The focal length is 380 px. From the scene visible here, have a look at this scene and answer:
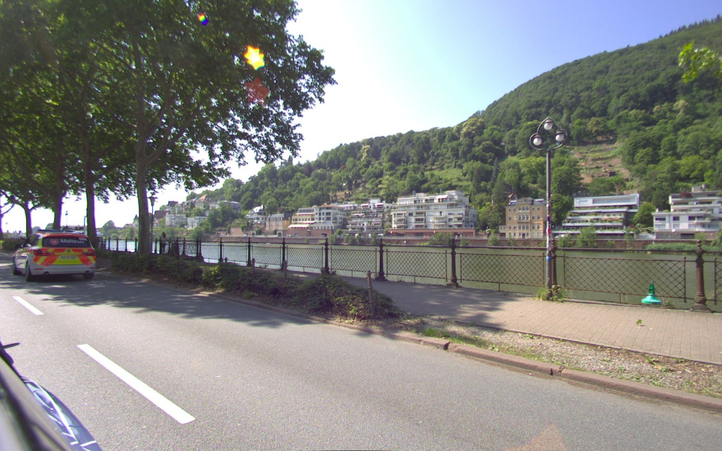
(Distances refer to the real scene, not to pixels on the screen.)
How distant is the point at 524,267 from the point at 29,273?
1359 cm

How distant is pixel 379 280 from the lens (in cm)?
1170

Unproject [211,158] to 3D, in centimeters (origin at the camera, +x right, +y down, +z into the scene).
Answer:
(-1052, -467, 2736)

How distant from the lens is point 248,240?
55.2 feet

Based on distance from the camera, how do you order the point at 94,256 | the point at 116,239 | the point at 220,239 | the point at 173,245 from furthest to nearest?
the point at 116,239
the point at 173,245
the point at 220,239
the point at 94,256

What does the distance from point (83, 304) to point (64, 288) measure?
3727mm

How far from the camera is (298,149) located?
2257 cm

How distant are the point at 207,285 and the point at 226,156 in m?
17.1

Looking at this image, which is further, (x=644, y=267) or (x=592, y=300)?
(x=592, y=300)

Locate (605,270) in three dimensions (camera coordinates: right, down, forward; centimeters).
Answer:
(527, 95, 790)

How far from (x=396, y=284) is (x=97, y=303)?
7445 mm

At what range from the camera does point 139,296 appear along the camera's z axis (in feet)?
31.4

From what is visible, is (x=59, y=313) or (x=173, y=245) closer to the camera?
(x=59, y=313)

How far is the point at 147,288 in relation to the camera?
439 inches

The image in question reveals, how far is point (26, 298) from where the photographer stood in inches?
337

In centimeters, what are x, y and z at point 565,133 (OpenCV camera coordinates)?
(453, -190, 809)

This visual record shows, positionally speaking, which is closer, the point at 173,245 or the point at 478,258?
the point at 478,258

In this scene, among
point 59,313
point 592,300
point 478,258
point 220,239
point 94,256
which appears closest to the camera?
point 59,313

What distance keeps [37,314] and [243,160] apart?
1857 centimetres

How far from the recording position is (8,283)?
1150 centimetres

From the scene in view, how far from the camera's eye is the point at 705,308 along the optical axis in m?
6.82

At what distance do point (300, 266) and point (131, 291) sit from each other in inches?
227

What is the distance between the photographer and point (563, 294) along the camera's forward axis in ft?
26.5
